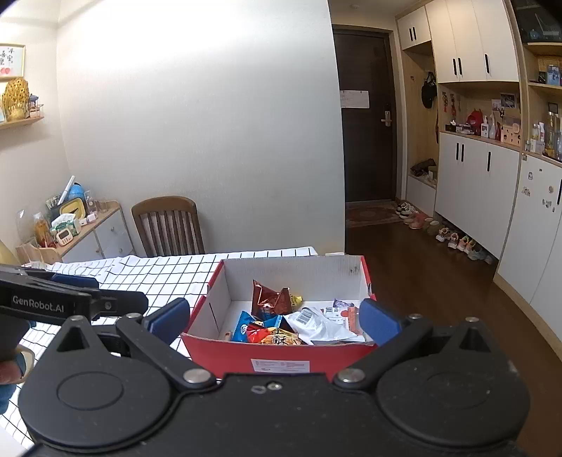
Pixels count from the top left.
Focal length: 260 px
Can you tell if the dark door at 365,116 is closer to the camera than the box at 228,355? Nope.
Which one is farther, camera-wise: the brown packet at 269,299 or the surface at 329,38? The surface at 329,38.
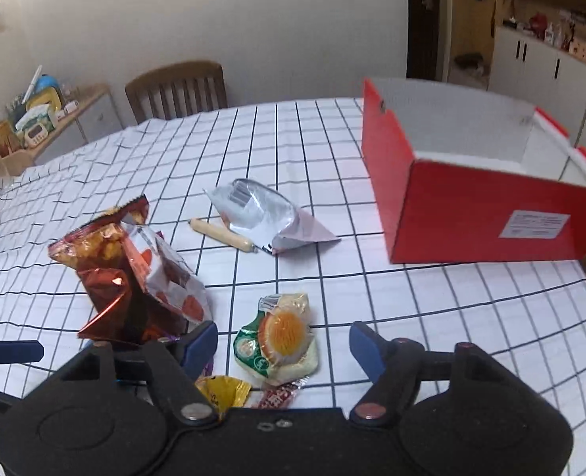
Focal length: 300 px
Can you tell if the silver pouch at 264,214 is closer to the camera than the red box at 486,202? Nope.
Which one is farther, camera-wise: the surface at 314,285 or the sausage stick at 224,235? The sausage stick at 224,235.
